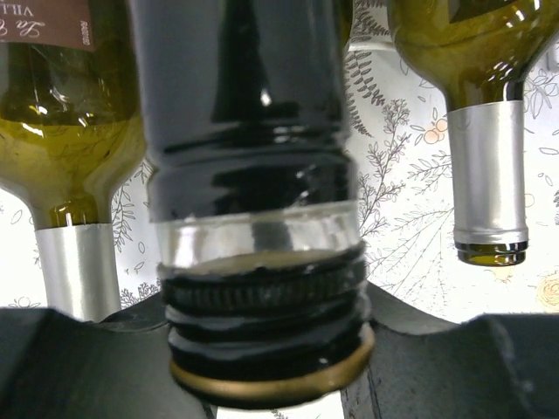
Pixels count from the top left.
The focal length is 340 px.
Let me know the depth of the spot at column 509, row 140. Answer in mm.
about 136 millimeters
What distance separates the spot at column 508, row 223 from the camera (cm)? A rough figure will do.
about 14 centimeters
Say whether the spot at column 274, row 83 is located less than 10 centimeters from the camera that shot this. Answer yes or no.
yes
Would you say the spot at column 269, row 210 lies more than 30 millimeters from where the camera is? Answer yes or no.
yes
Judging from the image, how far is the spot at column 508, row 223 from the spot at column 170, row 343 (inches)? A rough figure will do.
about 5 inches
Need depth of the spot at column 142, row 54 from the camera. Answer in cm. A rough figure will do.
about 7 centimeters
